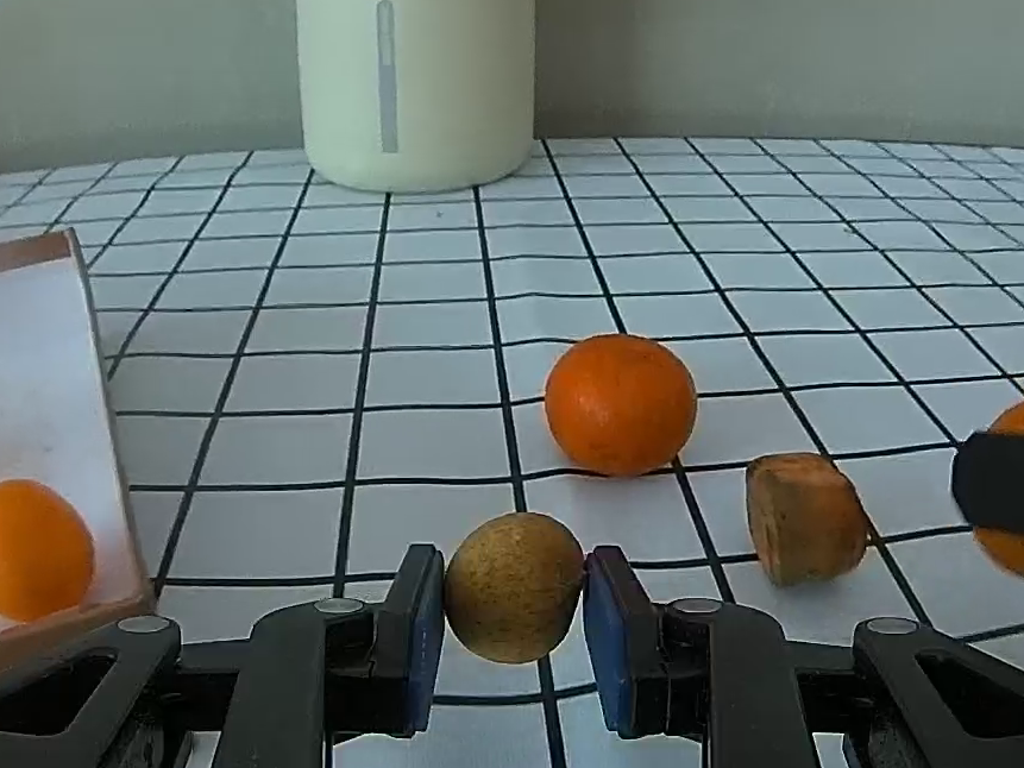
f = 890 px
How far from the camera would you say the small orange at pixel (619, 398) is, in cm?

23 cm

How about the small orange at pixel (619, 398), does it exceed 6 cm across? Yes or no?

no

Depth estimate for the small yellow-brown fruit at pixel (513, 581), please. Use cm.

13 cm

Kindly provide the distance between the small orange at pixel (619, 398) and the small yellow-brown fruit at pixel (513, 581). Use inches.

4 in

